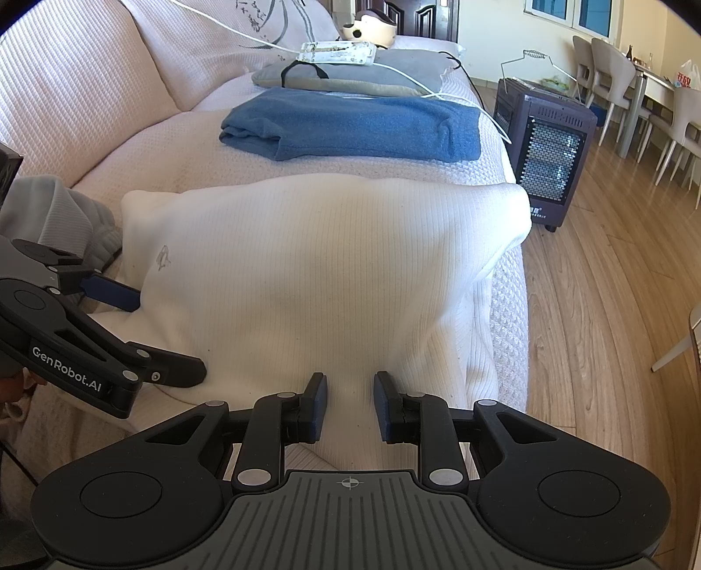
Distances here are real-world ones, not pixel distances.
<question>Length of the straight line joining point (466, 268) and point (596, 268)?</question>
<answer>956 millimetres</answer>
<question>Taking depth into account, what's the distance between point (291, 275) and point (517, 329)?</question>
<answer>168 millimetres</answer>
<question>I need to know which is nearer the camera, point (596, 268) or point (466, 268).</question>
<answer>Point (466, 268)</answer>
